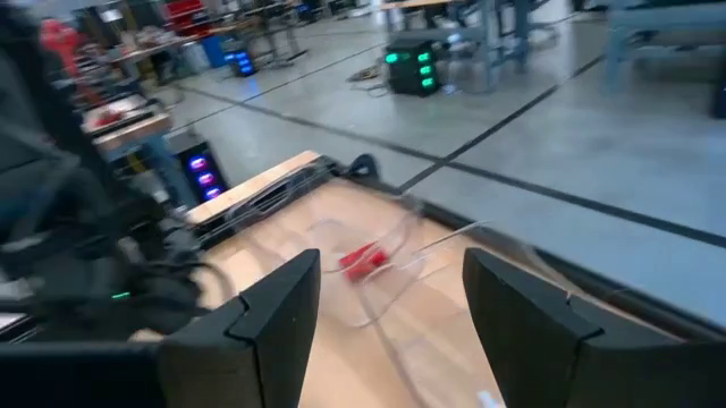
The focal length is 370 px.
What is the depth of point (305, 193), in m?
0.752
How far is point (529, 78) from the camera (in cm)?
342.1
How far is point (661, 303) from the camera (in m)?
0.360
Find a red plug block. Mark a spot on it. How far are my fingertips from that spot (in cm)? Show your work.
Where the fingertips would meet: at (397, 264), depth ≈ 10.9 cm
Red plug block: at (359, 266), depth ≈ 51.4 cm
Forward = object depth - fingertip depth = 51.4 - 10.9 = 40.5 cm
Right of the fingertips ≈ -1.4 cm
Down from the fingertips ≈ 7.3 cm
Straight-line distance = √(forward² + right² + down²) = √(40.5² + (-1.4)² + 7.3²) = 41.2 cm
